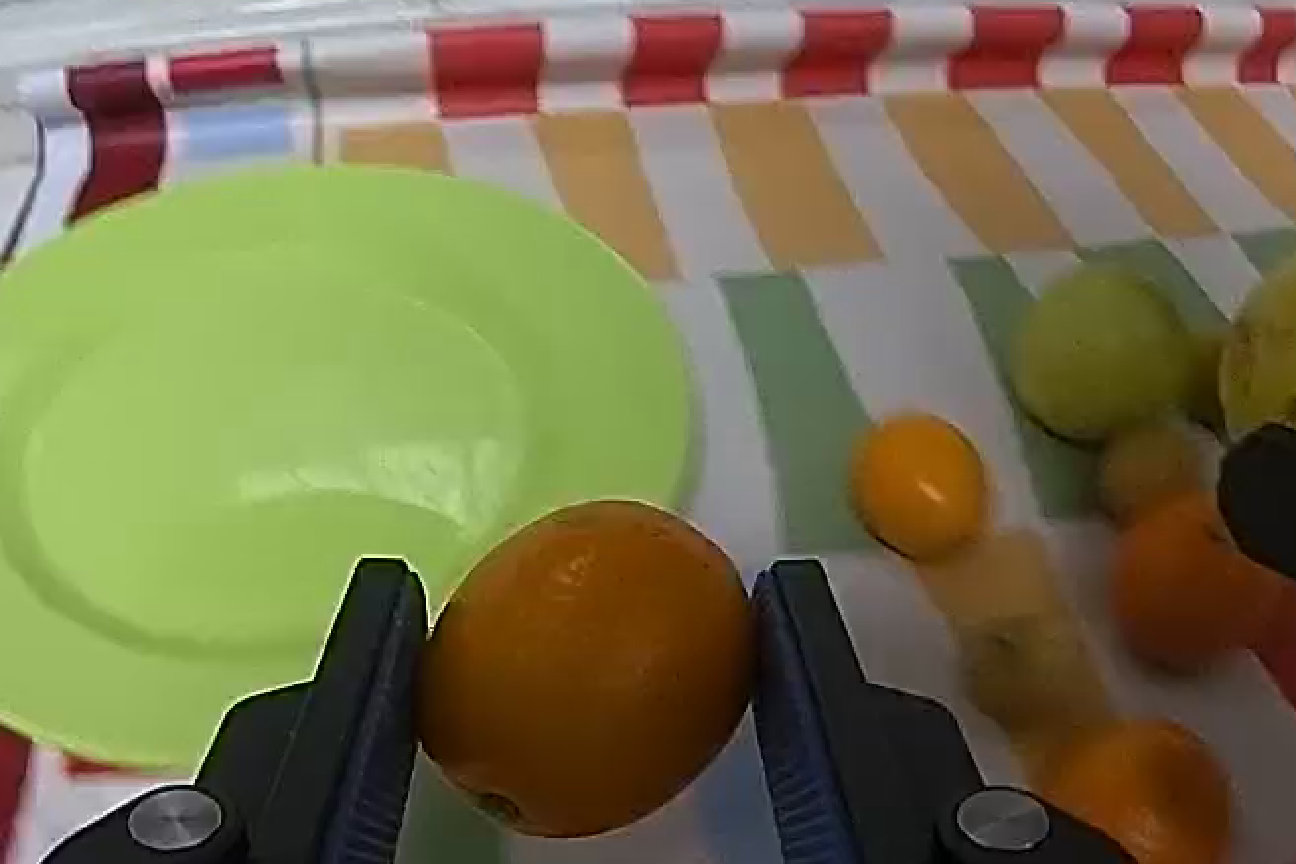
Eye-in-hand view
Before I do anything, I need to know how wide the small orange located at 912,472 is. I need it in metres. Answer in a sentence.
The estimated width of the small orange located at 912,472 is 0.036m.
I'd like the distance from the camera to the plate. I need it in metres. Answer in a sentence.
From where the picture was taken, the plate is about 0.303m away.
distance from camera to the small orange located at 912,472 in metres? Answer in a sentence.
From the lens, the small orange located at 912,472 is about 0.278m away.
